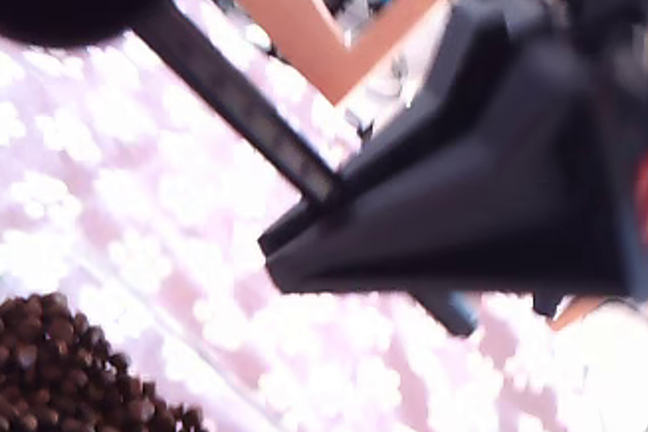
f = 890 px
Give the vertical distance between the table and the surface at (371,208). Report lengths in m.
0.218
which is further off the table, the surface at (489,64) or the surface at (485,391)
surface at (489,64)
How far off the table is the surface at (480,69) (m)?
0.241
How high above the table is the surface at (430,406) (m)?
0.000
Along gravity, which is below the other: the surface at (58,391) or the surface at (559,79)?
surface at (58,391)
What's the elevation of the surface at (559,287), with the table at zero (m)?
0.228
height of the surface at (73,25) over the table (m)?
0.221
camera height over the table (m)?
0.308
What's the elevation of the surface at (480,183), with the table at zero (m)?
0.236
